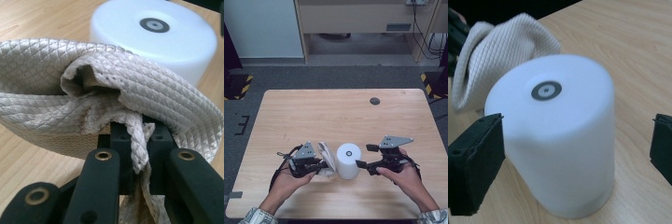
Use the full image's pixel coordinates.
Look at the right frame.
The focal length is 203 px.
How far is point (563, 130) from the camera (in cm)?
10.7
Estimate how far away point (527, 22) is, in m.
0.179
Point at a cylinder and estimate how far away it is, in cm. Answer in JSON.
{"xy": [558, 140], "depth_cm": 10.8}
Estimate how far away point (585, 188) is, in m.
0.149
